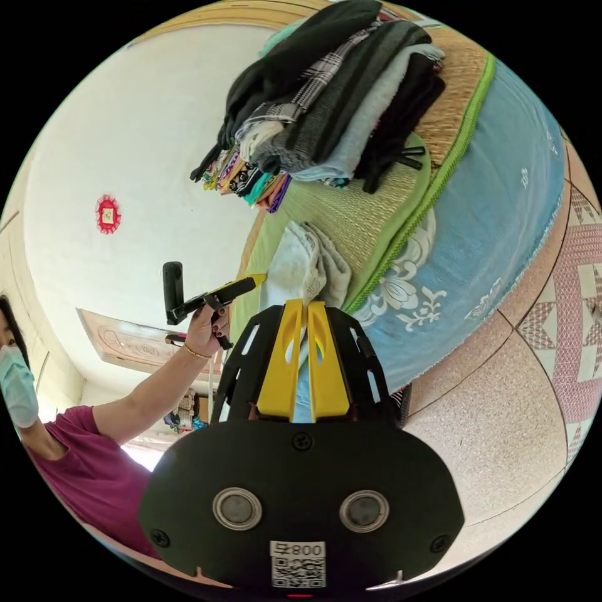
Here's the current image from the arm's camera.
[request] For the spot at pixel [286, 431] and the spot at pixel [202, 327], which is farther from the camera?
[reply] spot at pixel [202, 327]
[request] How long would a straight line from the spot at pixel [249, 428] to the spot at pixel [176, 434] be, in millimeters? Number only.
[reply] 3248
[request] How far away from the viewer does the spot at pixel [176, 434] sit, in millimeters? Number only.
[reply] 1842
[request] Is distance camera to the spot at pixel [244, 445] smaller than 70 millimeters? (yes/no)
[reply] yes
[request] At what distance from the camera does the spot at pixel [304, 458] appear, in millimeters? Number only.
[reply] 41
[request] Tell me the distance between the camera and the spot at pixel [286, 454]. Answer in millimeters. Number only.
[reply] 41
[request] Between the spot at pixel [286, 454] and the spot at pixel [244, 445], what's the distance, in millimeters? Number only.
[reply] 13
